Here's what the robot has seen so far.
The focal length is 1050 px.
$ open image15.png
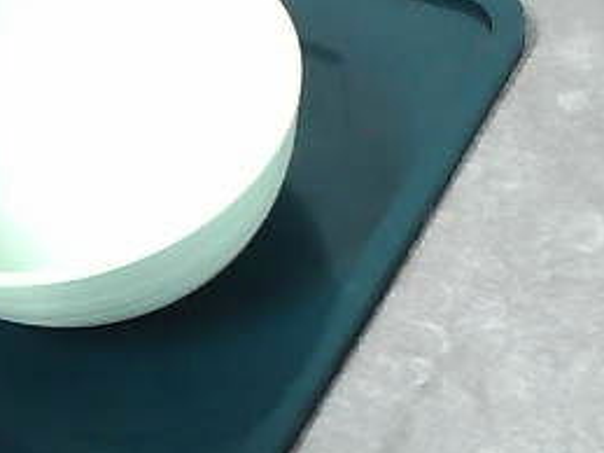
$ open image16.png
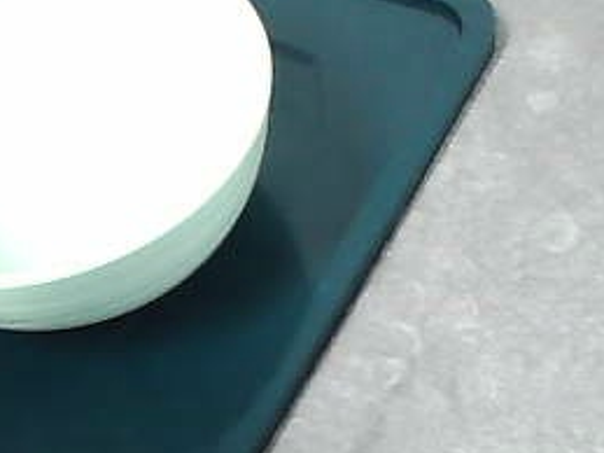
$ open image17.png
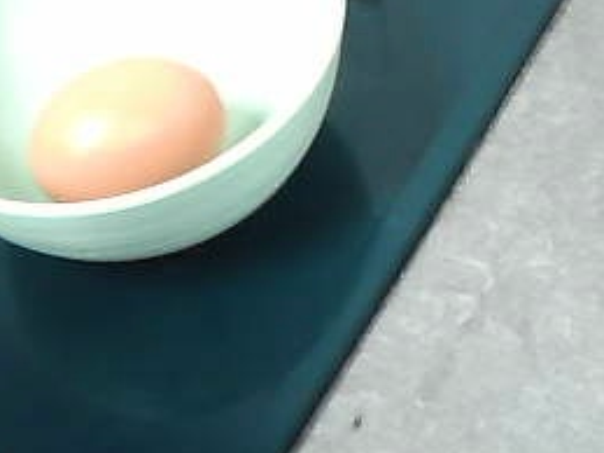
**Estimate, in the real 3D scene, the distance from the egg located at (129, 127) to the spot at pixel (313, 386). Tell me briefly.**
~3.6 inches

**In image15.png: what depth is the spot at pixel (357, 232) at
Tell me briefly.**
Around 13.2 inches.

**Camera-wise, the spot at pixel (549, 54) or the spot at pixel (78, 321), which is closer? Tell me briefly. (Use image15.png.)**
Going with the spot at pixel (78, 321).

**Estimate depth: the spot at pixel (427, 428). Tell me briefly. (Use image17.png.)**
Somewhere near 11.1 inches.

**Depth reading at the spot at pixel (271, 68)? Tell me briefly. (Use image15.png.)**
12.4 inches.

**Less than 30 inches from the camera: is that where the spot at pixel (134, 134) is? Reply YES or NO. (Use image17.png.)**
YES

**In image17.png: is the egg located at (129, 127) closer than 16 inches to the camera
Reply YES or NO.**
YES

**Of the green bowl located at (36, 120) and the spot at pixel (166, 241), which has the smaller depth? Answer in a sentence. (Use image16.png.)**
Pretty sure it's the spot at pixel (166, 241).

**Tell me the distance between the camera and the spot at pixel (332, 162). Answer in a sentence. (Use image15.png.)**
It's roughly 14.0 inches from the lens.

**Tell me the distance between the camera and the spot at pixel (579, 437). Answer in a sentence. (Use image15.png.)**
I'd say 11.3 inches.

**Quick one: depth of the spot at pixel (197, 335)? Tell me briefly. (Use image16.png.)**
Around 12.5 inches.

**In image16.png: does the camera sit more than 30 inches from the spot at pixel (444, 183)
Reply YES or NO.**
NO

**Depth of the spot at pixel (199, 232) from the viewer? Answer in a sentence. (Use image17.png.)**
I'd say 11.2 inches.

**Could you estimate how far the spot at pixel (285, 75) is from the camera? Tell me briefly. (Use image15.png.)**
About 12.0 inches.

